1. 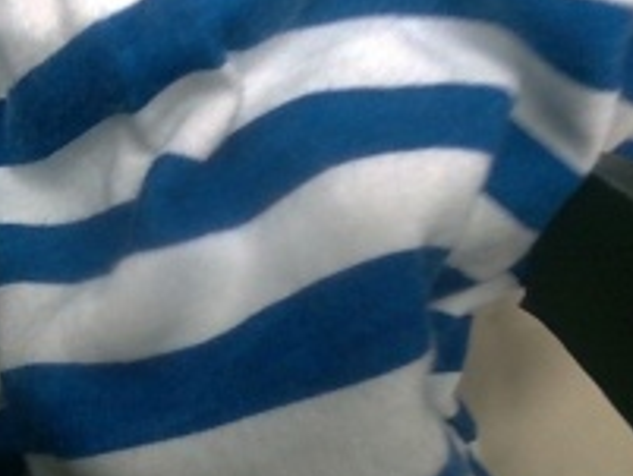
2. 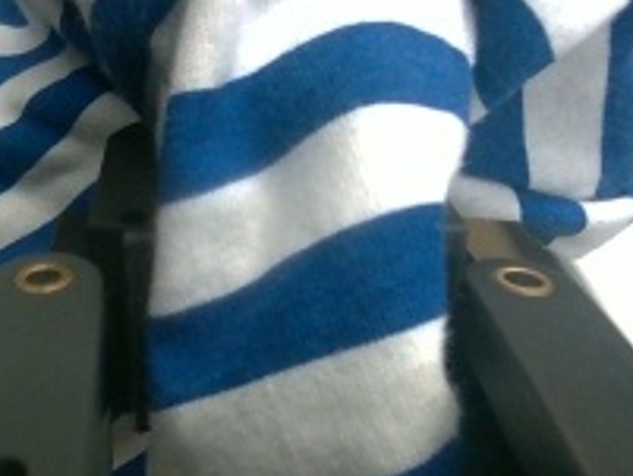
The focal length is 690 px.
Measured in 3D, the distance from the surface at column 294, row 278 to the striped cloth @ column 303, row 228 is 0.2 inches.
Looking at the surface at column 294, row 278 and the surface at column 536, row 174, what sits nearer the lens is the surface at column 294, row 278.
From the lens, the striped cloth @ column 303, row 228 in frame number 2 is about 3.0 inches away.
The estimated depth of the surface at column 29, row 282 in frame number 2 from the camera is 2.9 inches.
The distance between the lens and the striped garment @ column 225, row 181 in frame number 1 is 2.4 inches.
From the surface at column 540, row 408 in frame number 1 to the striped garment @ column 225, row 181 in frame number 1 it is 2.9 inches.
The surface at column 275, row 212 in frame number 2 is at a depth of 3.1 inches.
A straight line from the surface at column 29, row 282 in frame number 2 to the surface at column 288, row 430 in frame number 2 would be 1.3 inches long.
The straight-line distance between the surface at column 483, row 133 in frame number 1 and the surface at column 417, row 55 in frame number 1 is 0.4 inches.
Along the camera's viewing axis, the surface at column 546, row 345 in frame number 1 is 4.5 inches out.
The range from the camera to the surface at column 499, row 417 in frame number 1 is 4.4 inches.
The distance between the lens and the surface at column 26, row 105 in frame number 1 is 2.6 inches.
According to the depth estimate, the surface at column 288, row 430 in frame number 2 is 2.9 inches from the camera.
